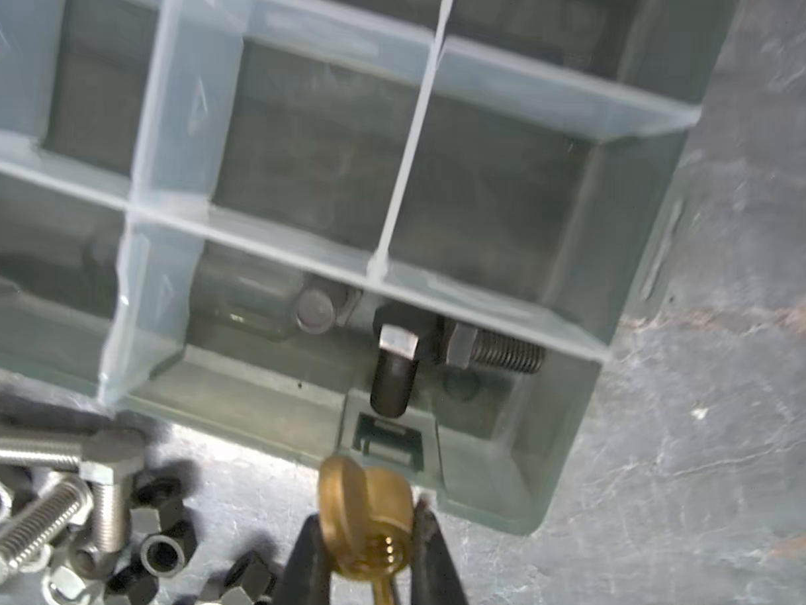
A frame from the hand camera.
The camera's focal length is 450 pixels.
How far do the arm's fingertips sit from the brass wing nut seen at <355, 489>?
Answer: About 1.1 cm from the brass wing nut seen at <355, 489>.
